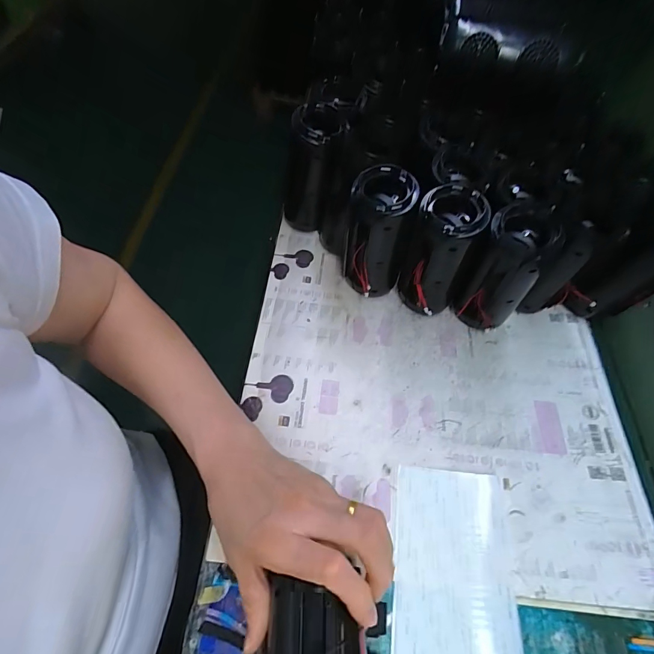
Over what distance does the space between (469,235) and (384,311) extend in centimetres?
14.2

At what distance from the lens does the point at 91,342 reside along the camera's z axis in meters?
0.338

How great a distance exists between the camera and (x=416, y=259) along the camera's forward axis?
15.89 inches

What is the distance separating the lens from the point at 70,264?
1.030 feet

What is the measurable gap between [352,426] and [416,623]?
161mm

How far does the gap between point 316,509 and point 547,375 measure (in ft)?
0.994

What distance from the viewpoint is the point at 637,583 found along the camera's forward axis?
0.330 m

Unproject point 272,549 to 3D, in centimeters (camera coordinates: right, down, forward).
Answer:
(-3.5, 14.5, 26.0)

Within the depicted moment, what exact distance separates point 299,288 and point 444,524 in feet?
0.945

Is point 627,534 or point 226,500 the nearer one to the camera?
point 226,500

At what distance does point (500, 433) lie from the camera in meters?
0.396

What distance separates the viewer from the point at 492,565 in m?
0.328

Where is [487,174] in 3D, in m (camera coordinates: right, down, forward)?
(0.159, -0.151, 0.395)

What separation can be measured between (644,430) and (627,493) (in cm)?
20.9

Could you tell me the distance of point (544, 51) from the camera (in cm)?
41.5

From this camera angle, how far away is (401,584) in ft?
1.045

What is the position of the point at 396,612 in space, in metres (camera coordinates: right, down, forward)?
(0.054, 0.221, 0.309)

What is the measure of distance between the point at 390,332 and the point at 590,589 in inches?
11.18

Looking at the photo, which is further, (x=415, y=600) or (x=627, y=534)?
(x=627, y=534)

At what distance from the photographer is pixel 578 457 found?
0.388 meters

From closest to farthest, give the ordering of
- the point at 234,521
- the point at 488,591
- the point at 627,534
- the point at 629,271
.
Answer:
the point at 234,521 < the point at 488,591 < the point at 627,534 < the point at 629,271

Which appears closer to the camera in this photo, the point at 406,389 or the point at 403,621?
the point at 403,621

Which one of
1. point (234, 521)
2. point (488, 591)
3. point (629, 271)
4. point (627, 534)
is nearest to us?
point (234, 521)
